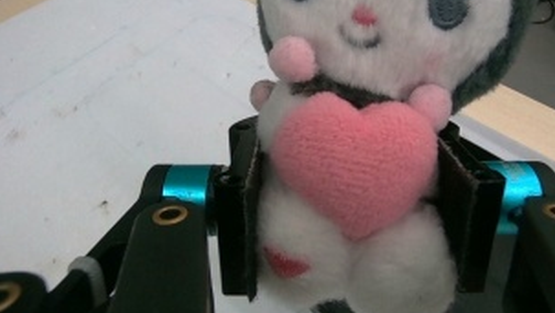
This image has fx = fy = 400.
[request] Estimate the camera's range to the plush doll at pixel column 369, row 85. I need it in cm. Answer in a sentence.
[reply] The depth of the plush doll at pixel column 369, row 85 is 8.0 centimeters.
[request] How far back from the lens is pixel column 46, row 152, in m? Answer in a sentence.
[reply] Pixel column 46, row 152 sits 0.350 meters from the camera.
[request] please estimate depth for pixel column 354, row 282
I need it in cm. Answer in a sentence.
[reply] Pixel column 354, row 282 appears at a camera distance of 8.1 centimeters.
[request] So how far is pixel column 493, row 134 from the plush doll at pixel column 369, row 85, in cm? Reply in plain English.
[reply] Straight-line distance, pixel column 493, row 134 to the plush doll at pixel column 369, row 85: 27.7 centimeters.
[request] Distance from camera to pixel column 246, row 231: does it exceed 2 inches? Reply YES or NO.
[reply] YES.
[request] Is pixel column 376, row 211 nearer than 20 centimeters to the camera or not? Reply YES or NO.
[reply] YES.
